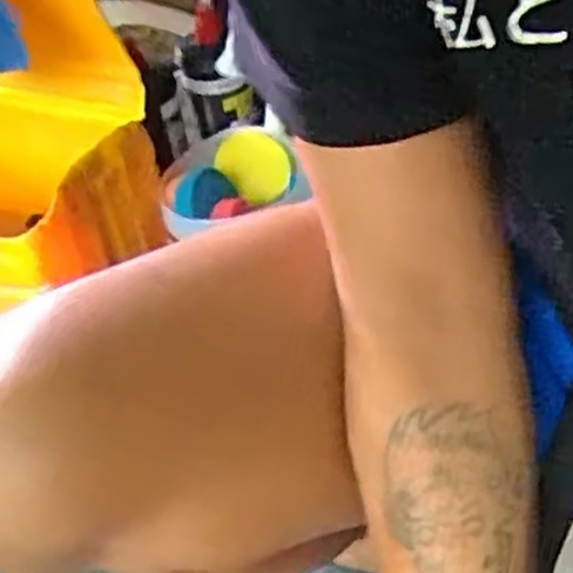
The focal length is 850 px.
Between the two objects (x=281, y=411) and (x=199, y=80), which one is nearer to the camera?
(x=281, y=411)

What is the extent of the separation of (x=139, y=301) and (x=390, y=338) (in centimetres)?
10.5

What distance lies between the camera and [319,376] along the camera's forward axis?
1.200 ft

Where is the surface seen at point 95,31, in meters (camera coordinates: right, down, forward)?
(-0.161, -0.214, 0.741)

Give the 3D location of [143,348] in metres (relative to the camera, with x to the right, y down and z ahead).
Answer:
(-0.058, 0.025, 0.341)

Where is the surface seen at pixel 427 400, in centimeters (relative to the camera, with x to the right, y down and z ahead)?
(5.7, 4.6, 34.1)

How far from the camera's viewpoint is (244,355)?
35.6cm

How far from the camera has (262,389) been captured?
13.95 inches

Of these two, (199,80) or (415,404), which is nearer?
(415,404)

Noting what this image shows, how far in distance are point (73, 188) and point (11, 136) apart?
28.2 centimetres

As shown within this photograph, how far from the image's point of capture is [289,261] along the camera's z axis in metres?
0.38

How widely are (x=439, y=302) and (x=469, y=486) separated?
75mm

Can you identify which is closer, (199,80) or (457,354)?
(457,354)

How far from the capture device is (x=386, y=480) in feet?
1.13

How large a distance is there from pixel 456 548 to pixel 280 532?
0.238 feet

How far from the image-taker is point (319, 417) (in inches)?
14.24

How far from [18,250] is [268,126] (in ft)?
0.97

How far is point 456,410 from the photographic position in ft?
1.12

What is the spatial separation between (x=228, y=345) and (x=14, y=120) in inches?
27.52

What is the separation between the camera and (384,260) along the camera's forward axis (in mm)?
336

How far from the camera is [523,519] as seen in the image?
340 mm
